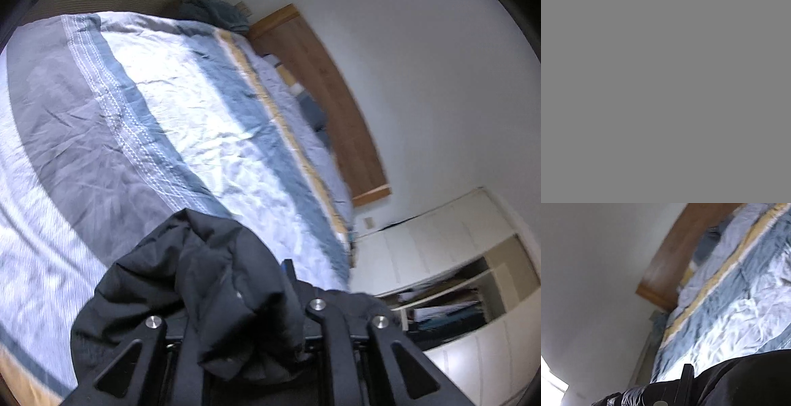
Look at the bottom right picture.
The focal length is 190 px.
<question>nearer the camera? the spot at pixel (x=679, y=287) or the spot at pixel (x=749, y=236)</question>
<answer>the spot at pixel (x=749, y=236)</answer>
<question>What distance is the spot at pixel (x=616, y=231) from the camera at? Roughly is fine. Don't use digits.</question>
<answer>one hundred seventy-six centimetres</answer>
<question>The spot at pixel (x=610, y=257) — depth? Roughly is fine. Don't use digits.</question>
<answer>one hundred ninety-one centimetres</answer>
<question>How far off is the spot at pixel (x=614, y=341) from whoever took this picture? Roughly is fine. Don't use digits.</question>
<answer>one hundred ninety-four centimetres</answer>
<question>Estimate the distance from the camera to the spot at pixel (x=664, y=252). Roughly is fine. Don't use digits.</question>
<answer>one hundred seventy centimetres</answer>
<question>How far off is the spot at pixel (x=626, y=228) from whoever took this picture? Roughly is fine. Don't use digits.</question>
<answer>one hundred seventy-one centimetres</answer>
